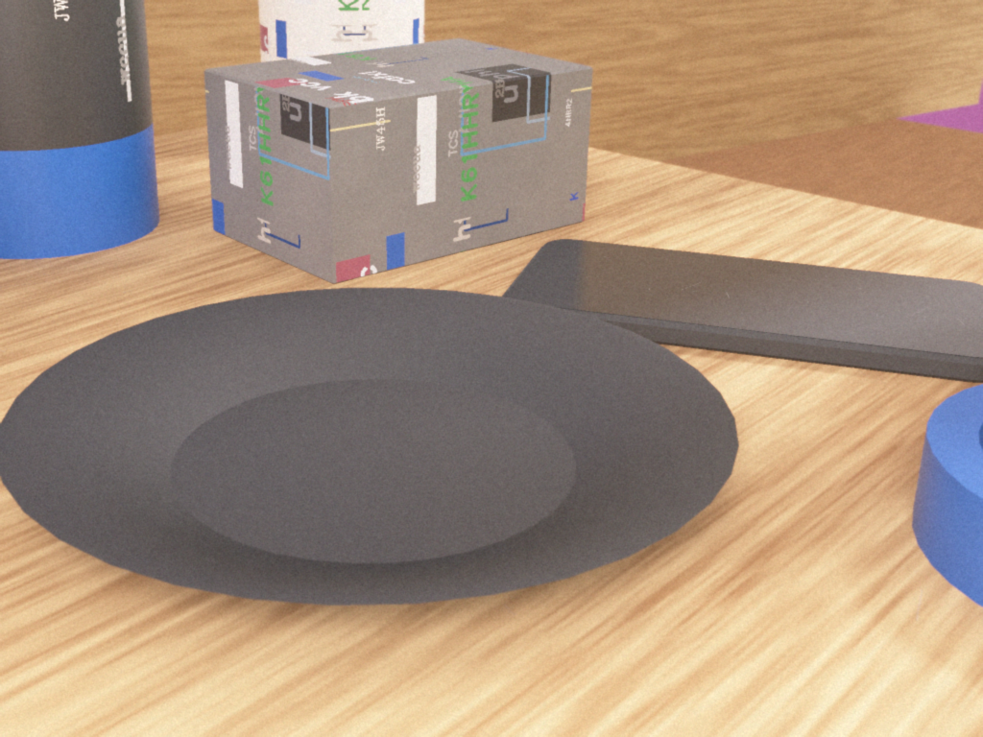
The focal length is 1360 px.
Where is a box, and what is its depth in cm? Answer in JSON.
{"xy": [395, 154], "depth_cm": 47.8}
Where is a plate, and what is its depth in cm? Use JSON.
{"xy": [367, 446], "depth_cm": 35.2}
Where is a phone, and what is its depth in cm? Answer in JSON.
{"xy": [766, 307], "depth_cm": 44.4}
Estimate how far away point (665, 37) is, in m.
4.230
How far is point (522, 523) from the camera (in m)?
0.317
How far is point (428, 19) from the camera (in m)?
3.677
